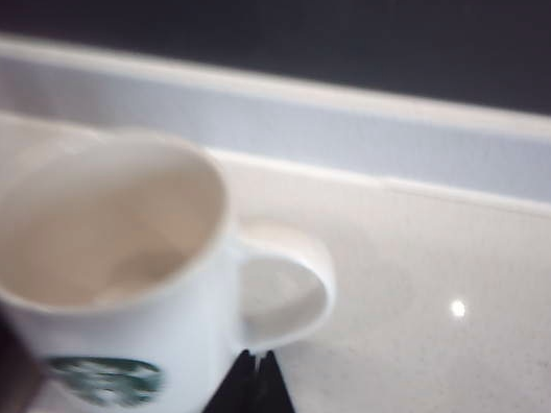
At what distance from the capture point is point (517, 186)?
0.948 ft

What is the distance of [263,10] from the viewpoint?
0.280 meters

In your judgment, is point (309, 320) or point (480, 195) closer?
point (309, 320)

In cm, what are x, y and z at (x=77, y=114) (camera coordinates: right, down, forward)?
(-14.1, -6.6, 34.7)

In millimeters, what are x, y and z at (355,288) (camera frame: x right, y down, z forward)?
(43, 44, 255)

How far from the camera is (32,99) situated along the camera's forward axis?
34.9cm

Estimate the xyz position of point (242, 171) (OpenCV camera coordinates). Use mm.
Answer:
(-22, -24, 325)

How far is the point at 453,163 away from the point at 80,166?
212 mm

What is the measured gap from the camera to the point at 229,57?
0.307 meters

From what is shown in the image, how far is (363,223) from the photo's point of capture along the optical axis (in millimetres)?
287

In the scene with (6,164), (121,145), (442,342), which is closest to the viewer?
(121,145)

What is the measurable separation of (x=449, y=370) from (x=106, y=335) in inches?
6.08

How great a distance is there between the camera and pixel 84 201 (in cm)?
19.4

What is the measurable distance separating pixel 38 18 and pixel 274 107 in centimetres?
17.1

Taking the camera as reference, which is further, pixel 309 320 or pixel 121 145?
pixel 309 320

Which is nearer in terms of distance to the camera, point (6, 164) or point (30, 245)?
point (30, 245)

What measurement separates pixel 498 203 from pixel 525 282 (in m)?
0.060

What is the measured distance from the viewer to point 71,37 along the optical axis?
0.327 m

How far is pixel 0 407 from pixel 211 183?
136 millimetres

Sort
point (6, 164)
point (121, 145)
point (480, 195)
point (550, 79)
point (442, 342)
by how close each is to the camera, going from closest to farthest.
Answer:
point (121, 145)
point (442, 342)
point (550, 79)
point (480, 195)
point (6, 164)

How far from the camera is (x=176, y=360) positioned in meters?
0.172

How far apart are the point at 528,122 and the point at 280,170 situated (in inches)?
6.19

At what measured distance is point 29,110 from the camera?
0.358 metres
